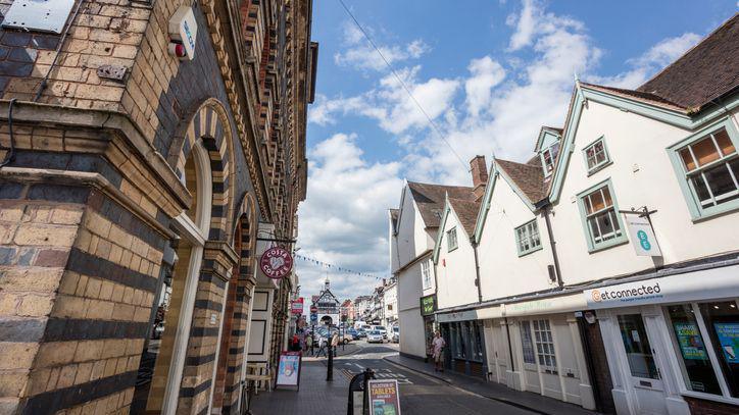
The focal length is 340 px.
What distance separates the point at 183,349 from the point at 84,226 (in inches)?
118

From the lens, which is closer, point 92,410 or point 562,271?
point 92,410

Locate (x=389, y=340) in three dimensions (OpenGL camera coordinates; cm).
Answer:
(249, -1663, -4312)

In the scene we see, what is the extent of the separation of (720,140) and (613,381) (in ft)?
19.5

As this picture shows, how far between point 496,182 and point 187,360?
12945mm

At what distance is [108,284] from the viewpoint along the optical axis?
7.47 ft

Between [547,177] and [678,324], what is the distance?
20.9 ft

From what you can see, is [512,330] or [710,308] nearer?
[710,308]

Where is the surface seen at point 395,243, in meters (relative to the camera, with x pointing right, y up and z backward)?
(2.10, -2.88, -27.75)

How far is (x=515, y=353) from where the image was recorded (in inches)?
477

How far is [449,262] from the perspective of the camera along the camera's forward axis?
1811 centimetres

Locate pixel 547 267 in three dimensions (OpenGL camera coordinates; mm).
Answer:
(5761, -1948, -11133)

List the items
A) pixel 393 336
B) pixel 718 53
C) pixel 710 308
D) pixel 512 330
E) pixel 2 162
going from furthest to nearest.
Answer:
pixel 393 336 > pixel 512 330 > pixel 718 53 > pixel 710 308 > pixel 2 162

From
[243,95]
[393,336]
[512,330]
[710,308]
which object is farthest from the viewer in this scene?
[393,336]

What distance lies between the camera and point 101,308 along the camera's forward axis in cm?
220

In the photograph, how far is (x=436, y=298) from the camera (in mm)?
19438

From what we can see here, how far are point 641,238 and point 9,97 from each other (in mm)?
10089

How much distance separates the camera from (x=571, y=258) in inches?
403

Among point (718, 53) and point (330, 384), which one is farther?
point (330, 384)

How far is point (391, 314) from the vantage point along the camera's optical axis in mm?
58844

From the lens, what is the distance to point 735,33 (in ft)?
27.3

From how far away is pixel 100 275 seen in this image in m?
2.19

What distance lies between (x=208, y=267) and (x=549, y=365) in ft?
34.9
